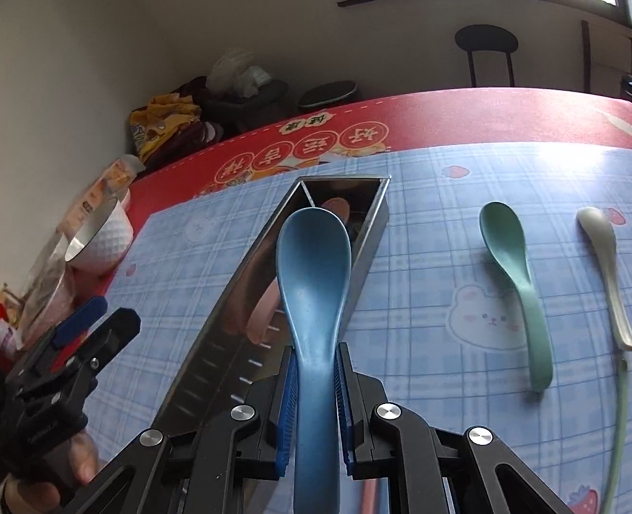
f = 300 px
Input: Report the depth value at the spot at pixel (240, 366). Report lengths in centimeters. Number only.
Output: 22.0
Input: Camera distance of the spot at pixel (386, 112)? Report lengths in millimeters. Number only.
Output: 425
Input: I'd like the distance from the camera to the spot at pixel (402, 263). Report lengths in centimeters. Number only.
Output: 23.2
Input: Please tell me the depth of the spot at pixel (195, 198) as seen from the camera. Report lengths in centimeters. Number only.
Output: 45.3
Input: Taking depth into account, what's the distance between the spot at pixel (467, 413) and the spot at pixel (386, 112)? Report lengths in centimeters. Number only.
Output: 43.0
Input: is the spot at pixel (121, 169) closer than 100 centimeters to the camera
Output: yes
